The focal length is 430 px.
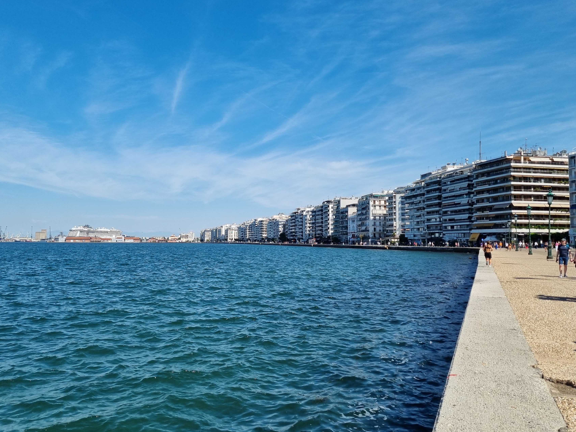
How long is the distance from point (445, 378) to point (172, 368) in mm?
6277

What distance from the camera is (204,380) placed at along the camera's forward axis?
377 inches

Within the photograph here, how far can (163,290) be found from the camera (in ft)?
85.6

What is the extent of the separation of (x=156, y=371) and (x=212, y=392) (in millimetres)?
2051

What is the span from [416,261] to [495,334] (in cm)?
5365

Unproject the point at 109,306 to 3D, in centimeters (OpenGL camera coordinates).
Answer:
(-837, -426, -1977)

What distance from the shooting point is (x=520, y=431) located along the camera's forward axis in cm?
450

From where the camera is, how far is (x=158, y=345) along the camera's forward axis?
492 inches

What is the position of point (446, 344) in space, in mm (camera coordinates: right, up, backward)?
(4472, -3629, -12418)

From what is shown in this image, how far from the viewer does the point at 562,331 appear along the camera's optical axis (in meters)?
9.69

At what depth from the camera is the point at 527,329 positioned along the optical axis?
9.85 m

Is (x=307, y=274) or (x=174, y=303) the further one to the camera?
(x=307, y=274)

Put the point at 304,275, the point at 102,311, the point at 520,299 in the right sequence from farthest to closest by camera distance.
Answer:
the point at 304,275
the point at 102,311
the point at 520,299

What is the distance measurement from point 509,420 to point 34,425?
736 cm

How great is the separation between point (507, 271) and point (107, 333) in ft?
76.6

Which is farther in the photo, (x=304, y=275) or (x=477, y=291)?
(x=304, y=275)

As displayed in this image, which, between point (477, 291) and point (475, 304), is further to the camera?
point (477, 291)

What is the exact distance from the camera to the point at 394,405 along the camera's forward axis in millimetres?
8147

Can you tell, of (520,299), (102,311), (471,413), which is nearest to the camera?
(471,413)

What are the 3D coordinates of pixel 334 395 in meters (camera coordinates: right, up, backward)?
(0.92, -3.59, -8.71)

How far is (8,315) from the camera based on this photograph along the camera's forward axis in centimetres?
1761

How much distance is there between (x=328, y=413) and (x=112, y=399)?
425 centimetres

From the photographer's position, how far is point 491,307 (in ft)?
39.9
